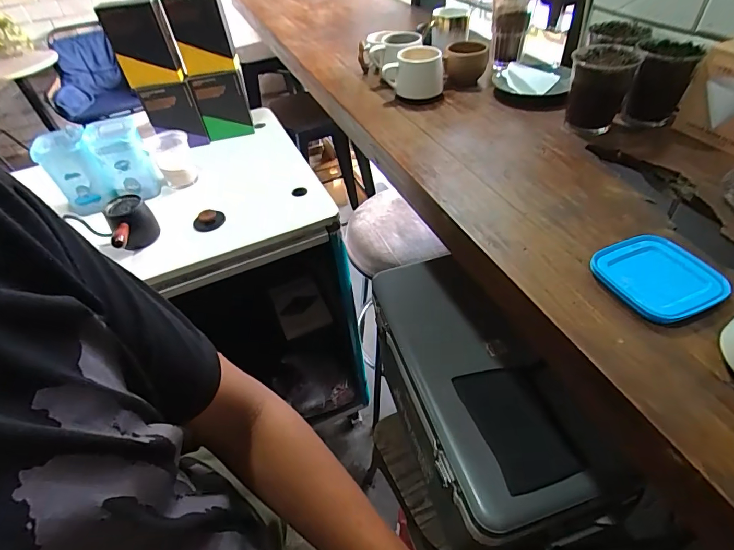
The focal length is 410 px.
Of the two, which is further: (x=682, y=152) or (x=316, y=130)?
(x=316, y=130)

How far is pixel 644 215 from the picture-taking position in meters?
0.491

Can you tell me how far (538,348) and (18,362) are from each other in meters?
0.658

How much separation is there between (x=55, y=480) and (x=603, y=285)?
1.486ft

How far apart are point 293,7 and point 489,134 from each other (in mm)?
1162

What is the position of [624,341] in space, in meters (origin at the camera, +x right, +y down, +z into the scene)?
(0.233, 0.060, 0.369)

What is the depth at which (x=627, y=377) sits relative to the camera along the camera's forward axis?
0.342 metres

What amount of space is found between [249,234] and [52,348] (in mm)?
892

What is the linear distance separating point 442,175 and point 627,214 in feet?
0.775

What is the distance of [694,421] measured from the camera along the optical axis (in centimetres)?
31.4

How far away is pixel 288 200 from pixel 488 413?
681 mm

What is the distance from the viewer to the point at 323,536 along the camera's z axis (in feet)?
1.138

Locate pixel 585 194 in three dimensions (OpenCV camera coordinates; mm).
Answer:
(282, -104, 526)

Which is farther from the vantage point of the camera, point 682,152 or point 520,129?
point 520,129

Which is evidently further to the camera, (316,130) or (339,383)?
(316,130)

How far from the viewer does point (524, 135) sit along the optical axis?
0.653 metres

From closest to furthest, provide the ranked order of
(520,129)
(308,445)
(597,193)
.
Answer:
1. (308,445)
2. (597,193)
3. (520,129)

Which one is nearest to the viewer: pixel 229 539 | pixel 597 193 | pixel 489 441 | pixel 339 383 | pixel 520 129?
pixel 229 539

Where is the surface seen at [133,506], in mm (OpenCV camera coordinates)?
(-110, 109, 192)

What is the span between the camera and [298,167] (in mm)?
1008

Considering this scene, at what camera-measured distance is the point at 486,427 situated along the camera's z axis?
614 mm

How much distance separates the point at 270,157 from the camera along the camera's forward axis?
1036mm

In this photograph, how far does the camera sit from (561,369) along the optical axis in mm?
629
